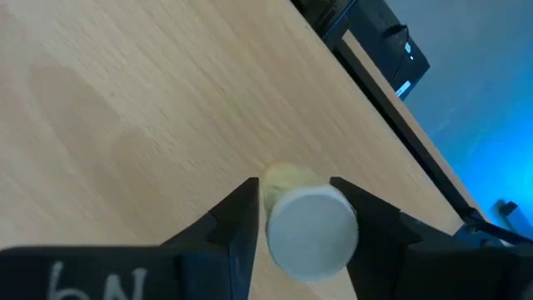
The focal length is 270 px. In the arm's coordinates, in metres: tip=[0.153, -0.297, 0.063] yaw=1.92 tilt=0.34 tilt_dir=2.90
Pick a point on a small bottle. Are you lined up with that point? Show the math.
Small bottle: pixel (307, 224)
Going straight down, the gripper lands at: (291, 195)
Offset right in the picture ~ -0.005 m (measured parallel to the ground, though from here the point appears right of the landing spot)
Offset up in the picture ~ 0.000 m
Picture right, in the arm's axes = (cos(yaw), sin(yaw)) = (cos(1.92), sin(1.92)) = (-0.342, 0.940)
Picture up, in the arm's axes = (-sin(yaw), cos(yaw)) = (-0.940, -0.342)
Move = offset right * picture right + offset up * picture up = -0.005 * (-0.342, 0.940) + 0.000 * (-0.940, -0.342) = (0.002, -0.005) m
New position = tip + move = (0.153, -0.297) + (0.002, -0.005) = (0.155, -0.302) m
Length of the move = sqrt(0.002**2 + (-0.005)**2) = 0.005 m
Lined up (within 0.02 m)? 0.005 < 0.02, so yes
